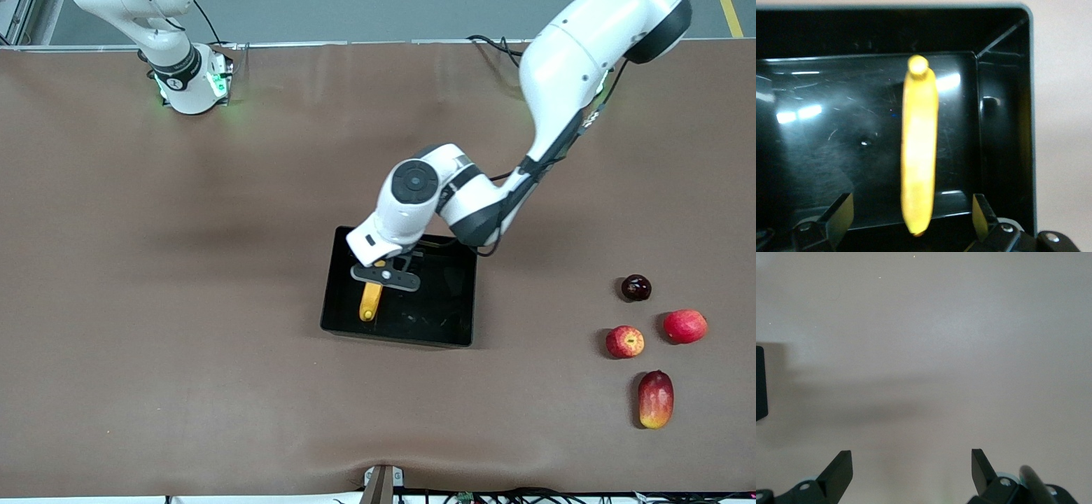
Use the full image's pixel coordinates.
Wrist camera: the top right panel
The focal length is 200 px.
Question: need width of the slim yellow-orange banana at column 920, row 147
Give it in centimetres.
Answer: About 4.0 centimetres.

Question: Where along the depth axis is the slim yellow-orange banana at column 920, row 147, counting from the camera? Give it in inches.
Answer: Somewhere near 8.9 inches.

